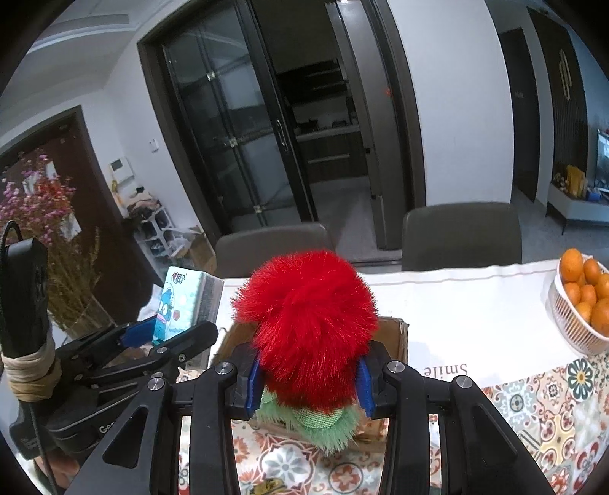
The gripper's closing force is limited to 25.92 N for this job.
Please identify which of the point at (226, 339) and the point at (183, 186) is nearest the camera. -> The point at (226, 339).
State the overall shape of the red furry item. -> Round, like a ball
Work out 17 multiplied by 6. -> 102
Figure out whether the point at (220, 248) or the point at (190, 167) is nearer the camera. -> The point at (220, 248).
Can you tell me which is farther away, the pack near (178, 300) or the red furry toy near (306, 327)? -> The pack.
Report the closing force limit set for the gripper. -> The closing force limit is 25.92 N.
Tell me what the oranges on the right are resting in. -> The oranges are in a basket on the table.
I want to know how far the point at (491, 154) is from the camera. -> Approximately 88.7 centimeters.
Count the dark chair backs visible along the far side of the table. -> Two
